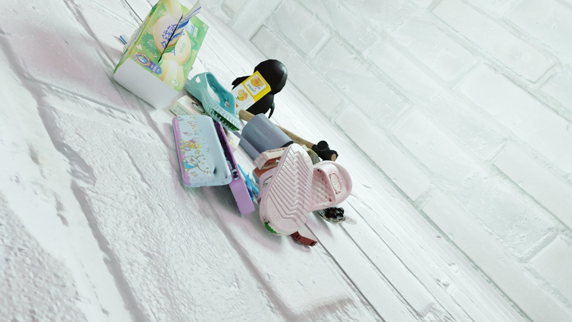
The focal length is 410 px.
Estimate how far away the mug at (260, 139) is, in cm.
97.9
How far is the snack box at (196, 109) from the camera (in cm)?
84.0
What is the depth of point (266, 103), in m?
1.16
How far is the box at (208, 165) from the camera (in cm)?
69.2
